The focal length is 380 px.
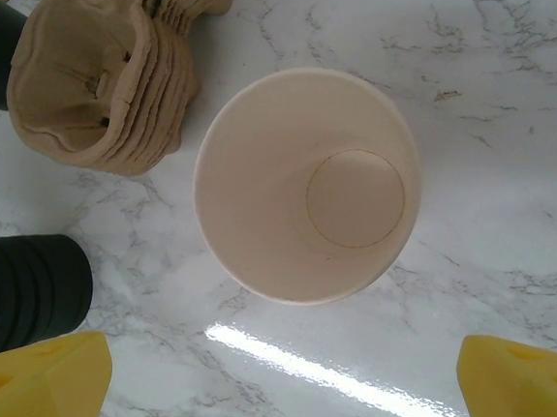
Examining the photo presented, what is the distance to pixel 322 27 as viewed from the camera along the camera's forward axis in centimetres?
25.2

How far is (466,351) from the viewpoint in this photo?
0.090m

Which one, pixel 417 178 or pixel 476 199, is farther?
pixel 476 199

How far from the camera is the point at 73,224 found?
1.105 feet

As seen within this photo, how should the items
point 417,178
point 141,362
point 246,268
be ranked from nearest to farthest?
point 417,178 < point 246,268 < point 141,362

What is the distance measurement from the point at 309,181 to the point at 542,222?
5.22 inches

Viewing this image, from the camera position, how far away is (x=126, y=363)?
0.309 meters

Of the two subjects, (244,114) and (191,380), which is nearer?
(244,114)

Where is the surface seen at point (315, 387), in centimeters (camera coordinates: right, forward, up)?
(2.4, 24.7, -11.6)

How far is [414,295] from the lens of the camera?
225 mm

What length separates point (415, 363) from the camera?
22.4 centimetres

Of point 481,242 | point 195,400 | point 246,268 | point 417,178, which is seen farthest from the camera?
point 195,400

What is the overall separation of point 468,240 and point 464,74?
96mm

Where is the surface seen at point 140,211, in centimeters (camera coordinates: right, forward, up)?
(-11.1, 30.7, -0.2)

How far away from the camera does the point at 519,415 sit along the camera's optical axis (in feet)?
0.232

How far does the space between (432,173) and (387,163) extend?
0.087 feet

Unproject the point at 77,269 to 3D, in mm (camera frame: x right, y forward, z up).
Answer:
(-169, 320, -51)

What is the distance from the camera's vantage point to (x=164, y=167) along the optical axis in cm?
29.9

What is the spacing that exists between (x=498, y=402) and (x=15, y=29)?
32.5cm

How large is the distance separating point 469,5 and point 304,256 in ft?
0.572

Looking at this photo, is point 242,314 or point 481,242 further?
point 242,314

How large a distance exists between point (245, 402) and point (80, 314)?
0.159 metres

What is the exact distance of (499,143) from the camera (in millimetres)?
210
